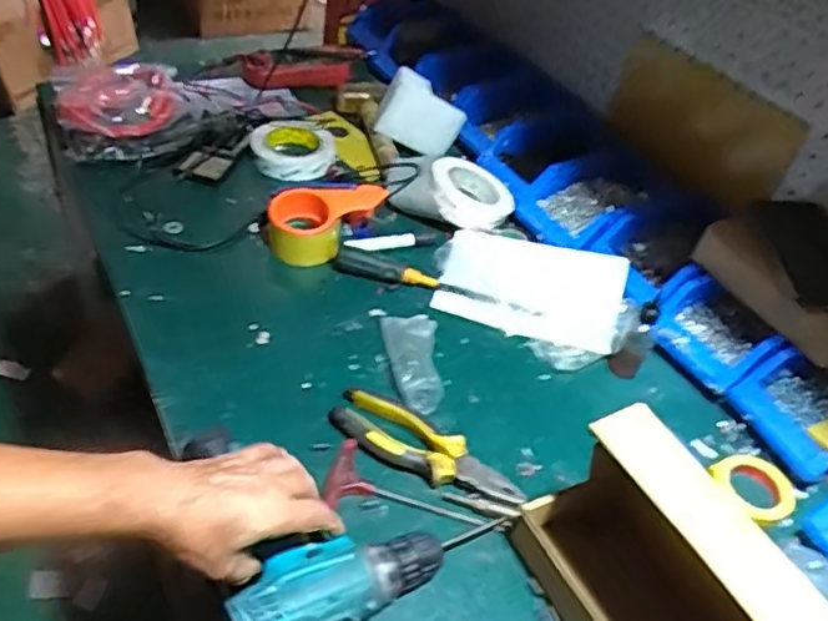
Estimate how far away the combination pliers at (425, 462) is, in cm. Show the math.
Edges: (335, 406), (525, 501)
Physical span across the view ~ 20.7 cm
Span in pixels = sqrt((525 - 335)**2 + (501 - 406)**2) = 212 px
Focal length ~ 720 px
Distance from the camera = focal length * physical span / span in pixels = 720 * 20.7 / 212 = 70.3 cm
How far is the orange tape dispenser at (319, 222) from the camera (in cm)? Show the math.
Edges: (266, 207), (384, 201)
Physical span across the view ~ 15.1 cm
Span in pixels = sqrt((384 - 266)**2 + (207 - 201)**2) = 118 px
Distance from the camera = focal length * physical span / span in pixels = 720 * 15.1 / 118 = 92.1 cm
